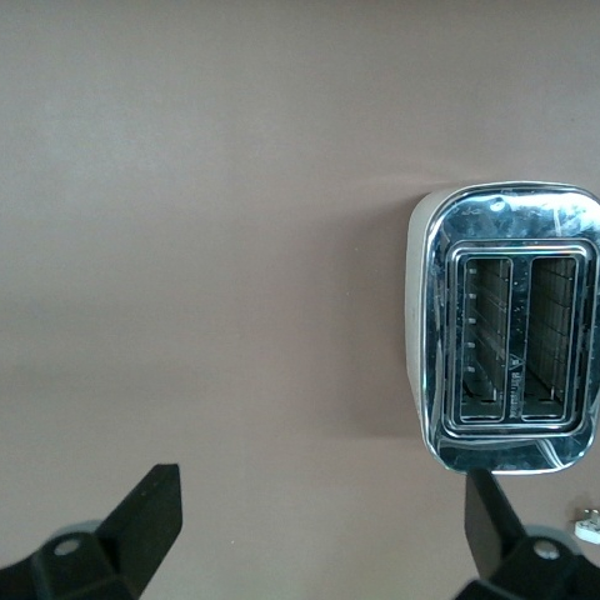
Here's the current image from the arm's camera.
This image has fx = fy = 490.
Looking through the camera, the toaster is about 0.392 m away.
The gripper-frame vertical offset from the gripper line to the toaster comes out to 0.015 m up.
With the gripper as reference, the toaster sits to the right.
